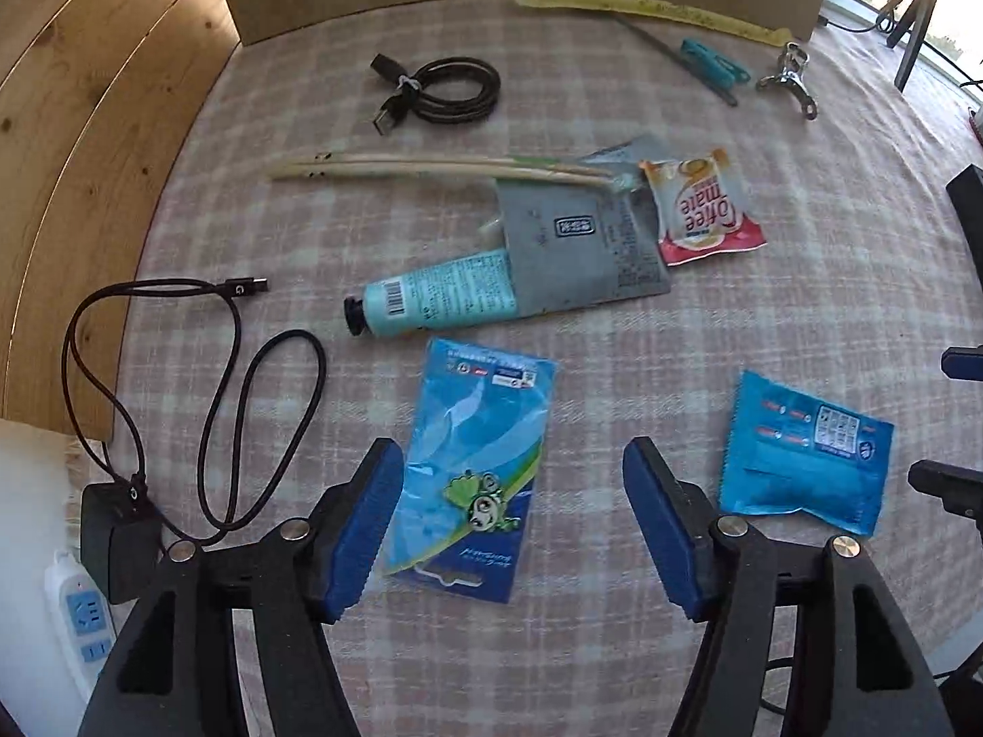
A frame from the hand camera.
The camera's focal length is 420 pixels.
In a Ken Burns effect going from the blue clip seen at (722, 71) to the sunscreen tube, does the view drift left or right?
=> Left.
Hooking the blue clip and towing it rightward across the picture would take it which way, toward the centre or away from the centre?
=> Away from the centre.
